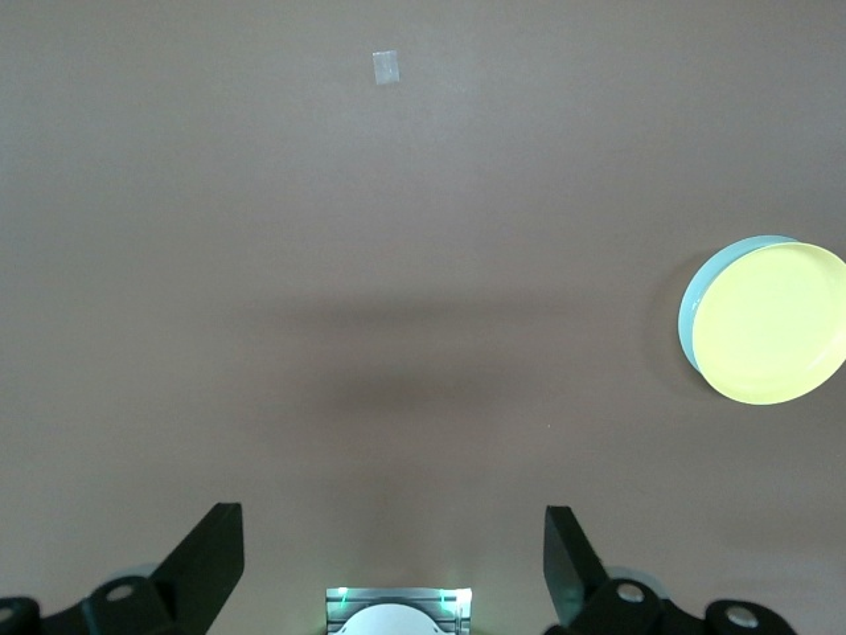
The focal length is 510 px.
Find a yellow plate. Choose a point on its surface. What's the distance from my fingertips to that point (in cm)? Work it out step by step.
Where the fingertips would meet: pixel (395, 516), depth ~ 16.4 cm
Yellow plate: pixel (771, 316), depth ~ 57.9 cm
Ahead = object depth - fingertip depth = 57.9 - 16.4 = 41.5 cm
Right of the fingertips ~ 40.3 cm
Down from the fingertips ~ -6.9 cm
Total distance = sqrt(ahead**2 + right**2 + down**2) = sqrt(41.5**2 + 40.3**2 + (-6.9)**2) = 58.3 cm
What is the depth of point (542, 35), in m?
0.51
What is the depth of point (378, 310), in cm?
58.0
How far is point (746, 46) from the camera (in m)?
0.51
